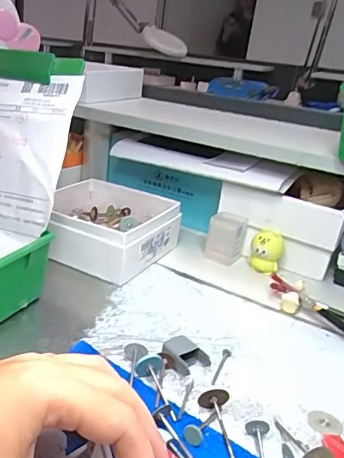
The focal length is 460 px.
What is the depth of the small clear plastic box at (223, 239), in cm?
52.8
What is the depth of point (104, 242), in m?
0.488
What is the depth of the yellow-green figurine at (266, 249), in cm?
49.5
